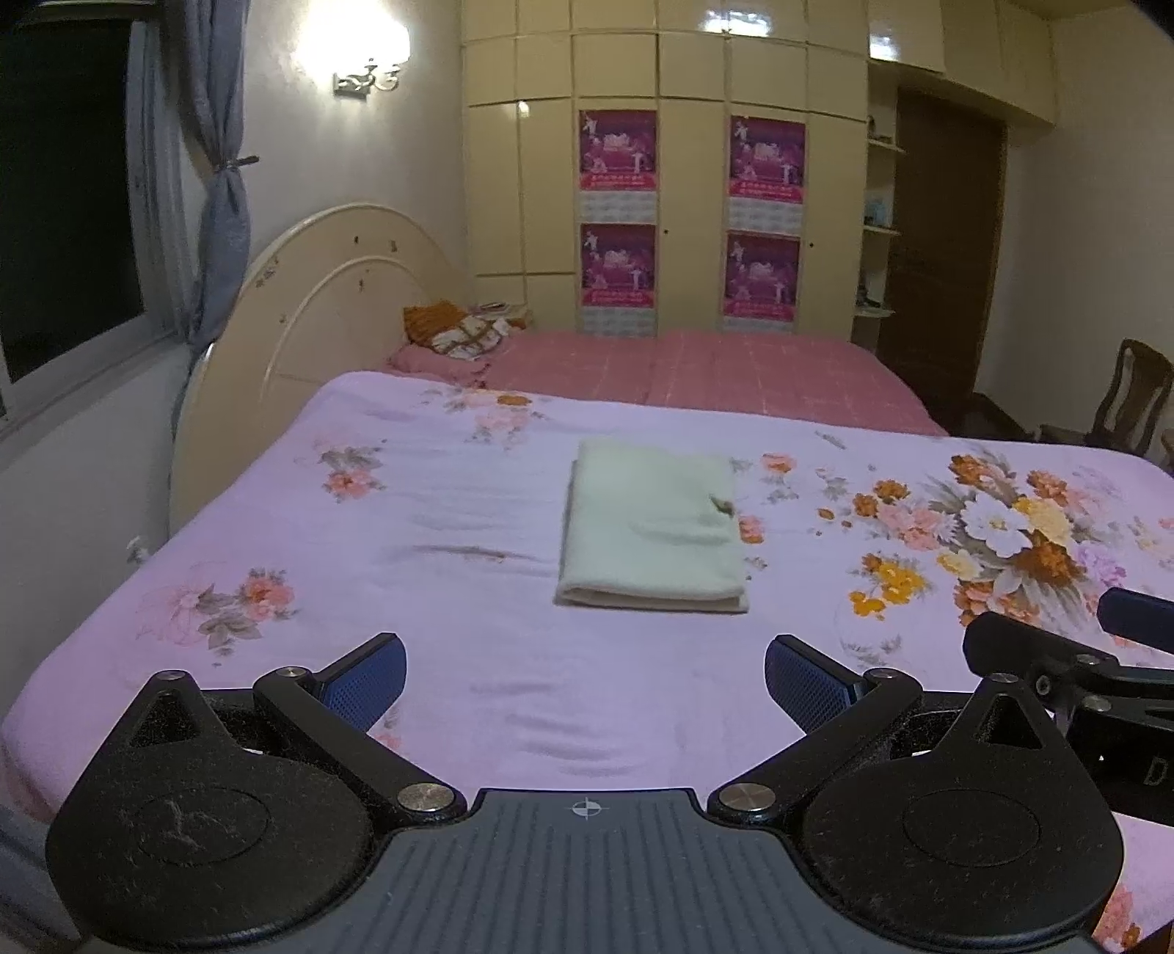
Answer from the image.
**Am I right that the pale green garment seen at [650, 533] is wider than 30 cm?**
No.

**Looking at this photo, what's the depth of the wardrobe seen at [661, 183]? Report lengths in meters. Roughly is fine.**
The depth is 2.44 m.

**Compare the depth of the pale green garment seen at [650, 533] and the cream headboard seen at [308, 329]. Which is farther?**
The cream headboard lies farther out.

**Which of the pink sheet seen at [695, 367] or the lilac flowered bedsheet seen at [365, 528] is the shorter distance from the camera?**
The lilac flowered bedsheet is closer.

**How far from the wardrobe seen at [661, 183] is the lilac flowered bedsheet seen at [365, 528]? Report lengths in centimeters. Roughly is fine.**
The distance is about 255 cm.

